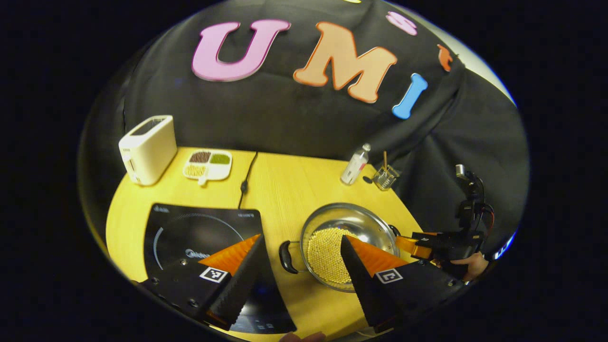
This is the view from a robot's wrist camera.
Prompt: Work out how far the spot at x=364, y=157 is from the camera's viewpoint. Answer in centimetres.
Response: About 51.1 cm from the camera.

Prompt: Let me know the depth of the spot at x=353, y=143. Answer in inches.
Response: Approximately 26.2 in.

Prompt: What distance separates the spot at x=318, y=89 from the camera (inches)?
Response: Around 17.1 in.

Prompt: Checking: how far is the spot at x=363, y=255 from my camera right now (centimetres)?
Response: Around 10.0 cm.

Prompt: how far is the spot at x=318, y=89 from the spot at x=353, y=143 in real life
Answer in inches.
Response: Estimated: 13.3 in.

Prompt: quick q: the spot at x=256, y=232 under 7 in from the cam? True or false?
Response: false

